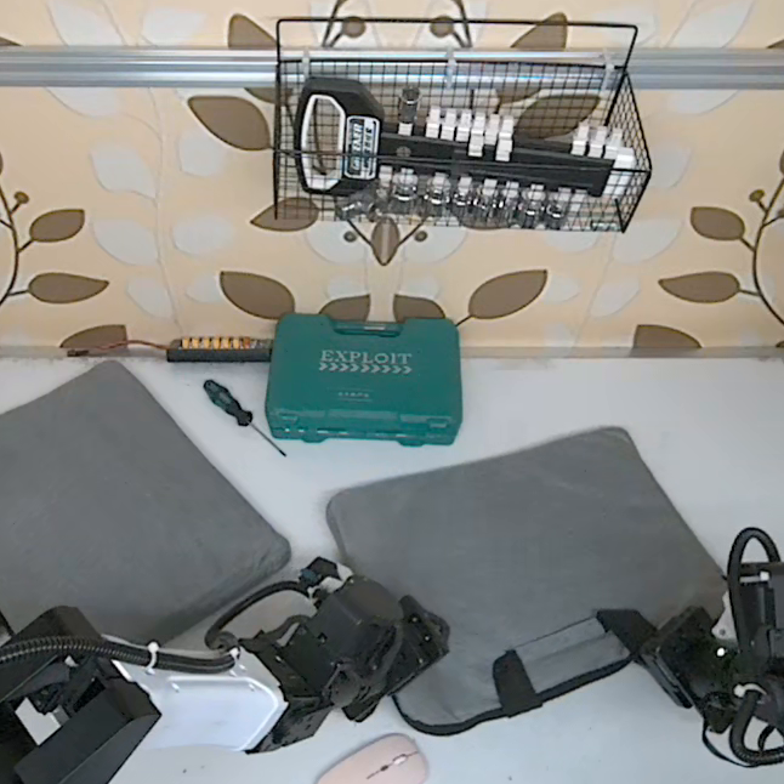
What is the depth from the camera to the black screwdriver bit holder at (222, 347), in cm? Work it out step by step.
Edge pixels: (170, 347), (274, 347)
True size ≈ 14.2 cm
Apparent size = 274 − 170 = 104 px
Focal length ≈ 890 px
Depth = focal length × true size / apparent size = 890 × 14.2 / 104 = 121.5 cm
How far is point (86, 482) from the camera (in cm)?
106.4
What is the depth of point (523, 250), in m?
1.15
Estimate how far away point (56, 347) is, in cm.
127.5
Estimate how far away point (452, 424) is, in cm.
111.1
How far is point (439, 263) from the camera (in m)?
1.16
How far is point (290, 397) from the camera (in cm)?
112.5
